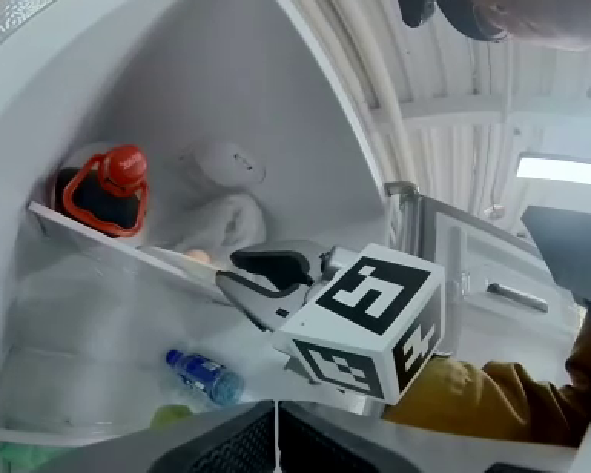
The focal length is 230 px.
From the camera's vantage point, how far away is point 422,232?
36.9cm

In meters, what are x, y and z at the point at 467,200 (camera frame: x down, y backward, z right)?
(-0.468, -2.294, 1.876)

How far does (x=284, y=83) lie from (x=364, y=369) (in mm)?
285

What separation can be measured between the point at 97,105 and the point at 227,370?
1.615 ft

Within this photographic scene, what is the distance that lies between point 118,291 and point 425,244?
58.6 centimetres

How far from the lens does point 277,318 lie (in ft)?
0.579

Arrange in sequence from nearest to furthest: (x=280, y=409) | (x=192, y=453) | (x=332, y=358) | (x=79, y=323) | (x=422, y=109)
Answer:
(x=192, y=453) → (x=280, y=409) → (x=332, y=358) → (x=79, y=323) → (x=422, y=109)

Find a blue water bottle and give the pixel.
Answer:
[201, 378]

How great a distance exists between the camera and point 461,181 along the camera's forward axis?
2.106 metres

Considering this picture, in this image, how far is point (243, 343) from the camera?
0.442 metres

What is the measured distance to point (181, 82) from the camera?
10.16 inches

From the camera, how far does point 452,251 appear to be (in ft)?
1.119

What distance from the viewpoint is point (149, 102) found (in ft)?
0.947

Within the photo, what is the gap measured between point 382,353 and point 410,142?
7.376ft

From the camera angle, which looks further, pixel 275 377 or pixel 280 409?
pixel 275 377

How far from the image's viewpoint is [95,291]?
356mm

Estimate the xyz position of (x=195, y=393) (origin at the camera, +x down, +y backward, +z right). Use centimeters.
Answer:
(30.4, -36.3, -19.9)

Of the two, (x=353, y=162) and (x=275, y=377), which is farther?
(x=275, y=377)
